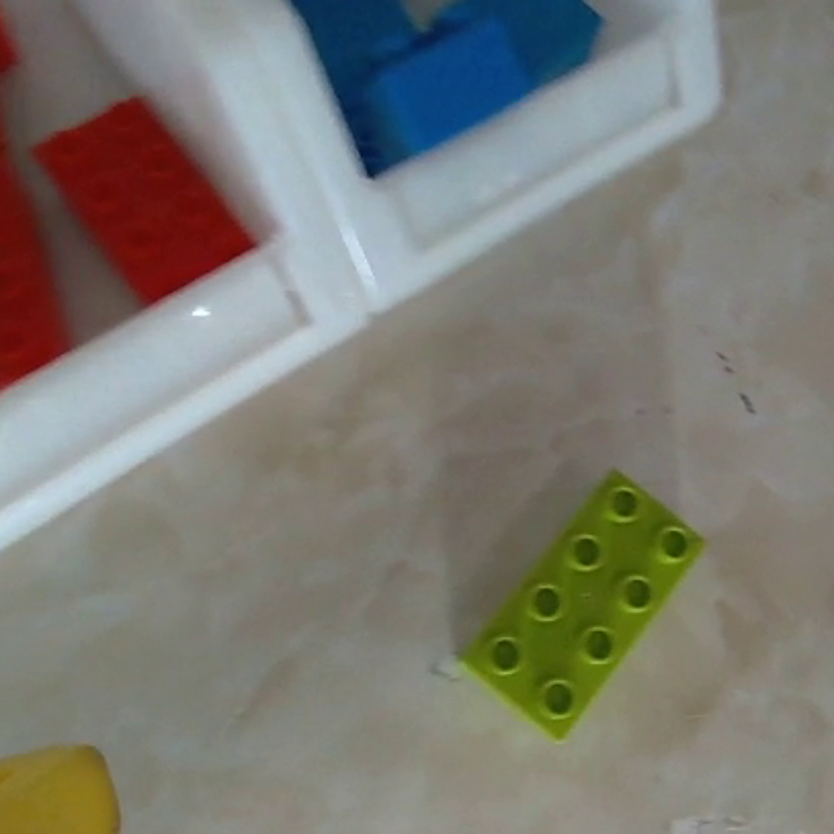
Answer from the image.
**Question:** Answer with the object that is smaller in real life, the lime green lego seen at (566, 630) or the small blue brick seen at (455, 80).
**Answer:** small blue brick

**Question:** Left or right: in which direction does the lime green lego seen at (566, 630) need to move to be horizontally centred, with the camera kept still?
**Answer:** left

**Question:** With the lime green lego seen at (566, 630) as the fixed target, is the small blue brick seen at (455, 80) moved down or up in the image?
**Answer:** down

